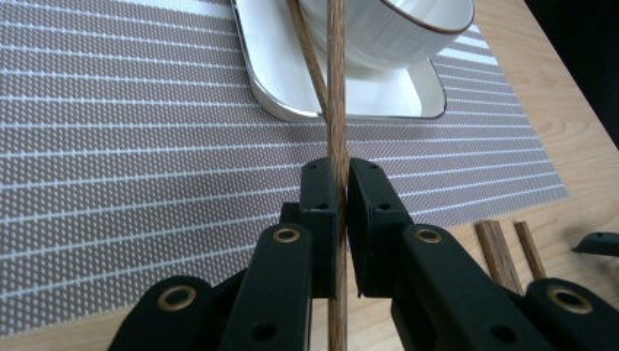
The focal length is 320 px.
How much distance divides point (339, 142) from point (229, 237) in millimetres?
70

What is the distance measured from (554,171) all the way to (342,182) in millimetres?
294

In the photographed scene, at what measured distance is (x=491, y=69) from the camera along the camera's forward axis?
32.4cm

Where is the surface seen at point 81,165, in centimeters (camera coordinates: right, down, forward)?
(-9.2, -0.4, 12.7)

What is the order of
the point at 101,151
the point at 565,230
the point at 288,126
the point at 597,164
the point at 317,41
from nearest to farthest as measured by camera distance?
the point at 101,151 → the point at 288,126 → the point at 317,41 → the point at 565,230 → the point at 597,164

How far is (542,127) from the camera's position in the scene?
1.065 feet

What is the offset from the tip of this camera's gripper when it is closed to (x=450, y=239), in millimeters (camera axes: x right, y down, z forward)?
(22, 7, -42)

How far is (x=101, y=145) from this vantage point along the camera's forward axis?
0.13 metres

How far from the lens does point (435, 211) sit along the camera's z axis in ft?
0.67

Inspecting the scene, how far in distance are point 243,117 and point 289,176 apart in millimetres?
40

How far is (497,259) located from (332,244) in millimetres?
177

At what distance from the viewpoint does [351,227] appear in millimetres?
94

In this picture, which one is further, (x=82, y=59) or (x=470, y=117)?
(x=470, y=117)

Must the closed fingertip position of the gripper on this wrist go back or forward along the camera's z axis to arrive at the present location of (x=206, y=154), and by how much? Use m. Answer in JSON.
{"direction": "forward", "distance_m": 0.039}

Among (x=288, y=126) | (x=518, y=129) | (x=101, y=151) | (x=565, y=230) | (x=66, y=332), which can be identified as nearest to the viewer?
(x=66, y=332)

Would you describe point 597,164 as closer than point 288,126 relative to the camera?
No

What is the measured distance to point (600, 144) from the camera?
376mm

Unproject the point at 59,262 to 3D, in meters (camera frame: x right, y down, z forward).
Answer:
(-0.089, 0.031, 0.112)

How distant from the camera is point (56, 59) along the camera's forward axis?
0.14 metres

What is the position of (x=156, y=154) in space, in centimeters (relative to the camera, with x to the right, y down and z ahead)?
(-6.9, -1.0, 14.2)

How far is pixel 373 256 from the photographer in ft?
0.26

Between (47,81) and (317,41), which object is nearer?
(47,81)

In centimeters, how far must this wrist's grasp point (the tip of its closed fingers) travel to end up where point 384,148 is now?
10.5

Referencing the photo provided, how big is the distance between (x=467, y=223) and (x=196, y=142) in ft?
0.59

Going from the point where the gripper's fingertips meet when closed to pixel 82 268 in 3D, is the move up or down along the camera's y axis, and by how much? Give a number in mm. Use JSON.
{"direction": "down", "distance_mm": 26}

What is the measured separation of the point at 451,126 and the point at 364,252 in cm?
20.8

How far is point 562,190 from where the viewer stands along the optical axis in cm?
29.1
